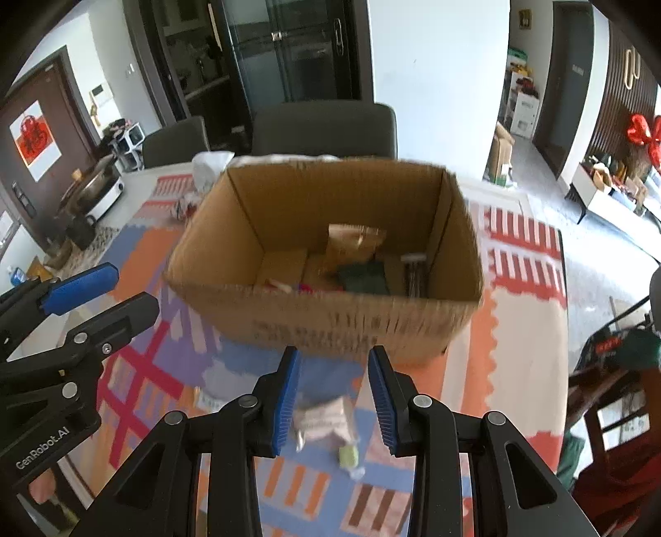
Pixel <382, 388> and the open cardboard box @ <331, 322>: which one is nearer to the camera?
pixel <382, 388>

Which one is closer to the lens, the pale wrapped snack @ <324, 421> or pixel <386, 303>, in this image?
pixel <386, 303>

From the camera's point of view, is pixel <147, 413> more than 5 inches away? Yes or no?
Yes

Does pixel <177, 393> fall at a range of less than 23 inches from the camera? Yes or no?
Yes

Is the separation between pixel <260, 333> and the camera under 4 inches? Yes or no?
No

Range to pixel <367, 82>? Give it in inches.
35.0

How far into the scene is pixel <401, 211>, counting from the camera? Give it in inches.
10.0

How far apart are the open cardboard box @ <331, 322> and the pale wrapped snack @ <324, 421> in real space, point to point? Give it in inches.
4.4

